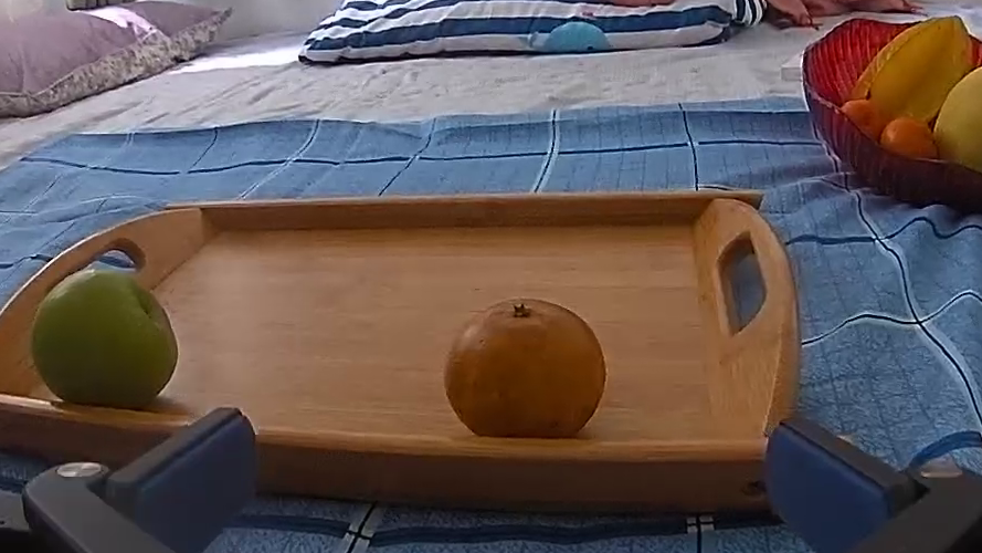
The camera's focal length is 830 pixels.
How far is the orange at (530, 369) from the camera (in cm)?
27.8
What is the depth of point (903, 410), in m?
0.272
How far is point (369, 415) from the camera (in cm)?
30.6
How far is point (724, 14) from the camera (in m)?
1.138
